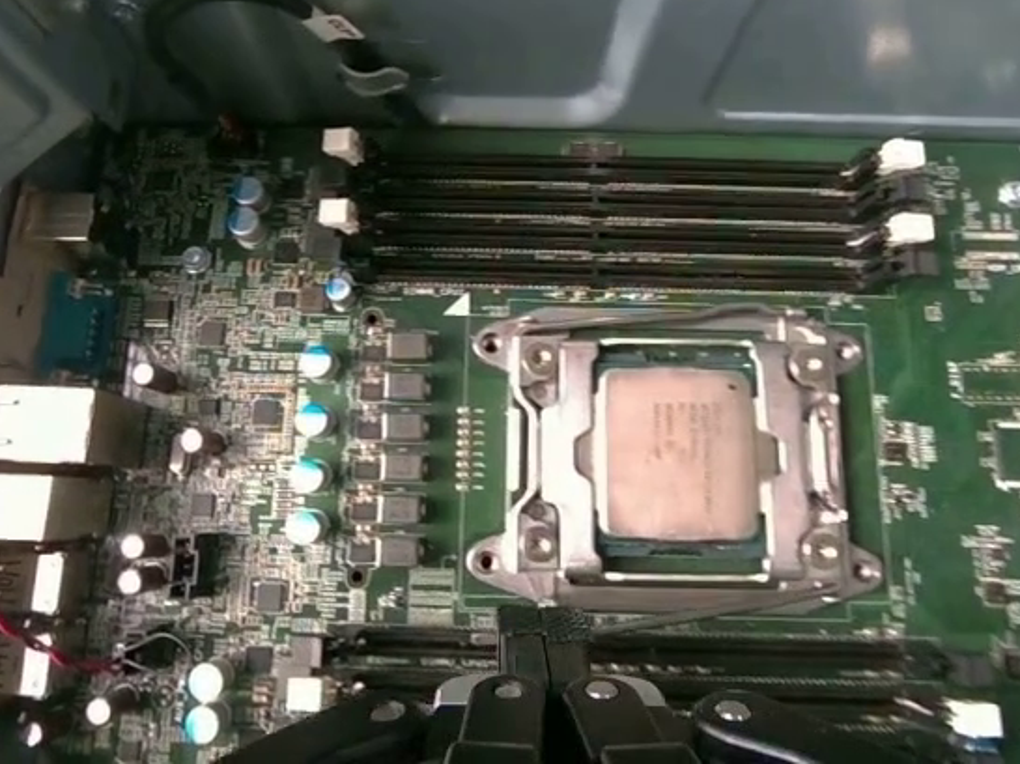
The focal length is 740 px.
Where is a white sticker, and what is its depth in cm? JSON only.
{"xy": [329, 27], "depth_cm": 17.2}
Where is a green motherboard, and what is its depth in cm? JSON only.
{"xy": [961, 413], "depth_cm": 19.2}
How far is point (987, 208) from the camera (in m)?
0.20
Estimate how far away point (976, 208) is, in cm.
20.5
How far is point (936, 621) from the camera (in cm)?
18.0
